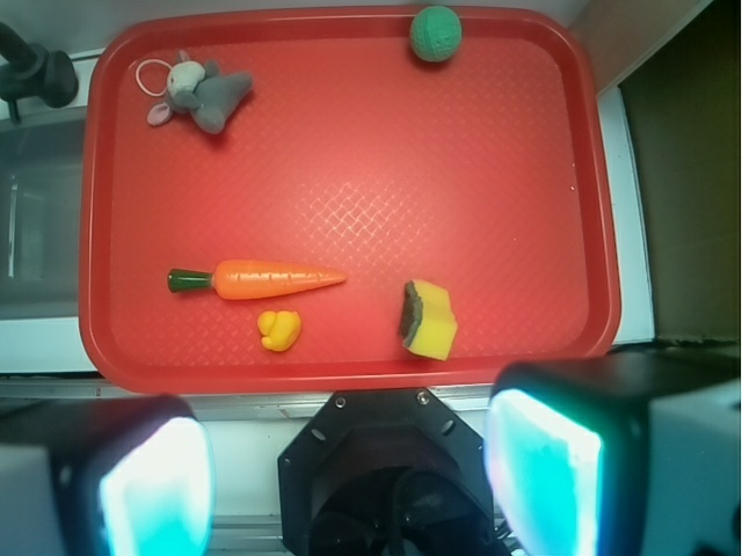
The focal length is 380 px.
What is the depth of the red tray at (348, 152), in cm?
29.8
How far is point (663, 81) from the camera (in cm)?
27.7
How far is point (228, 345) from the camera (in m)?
0.29
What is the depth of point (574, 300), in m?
0.30
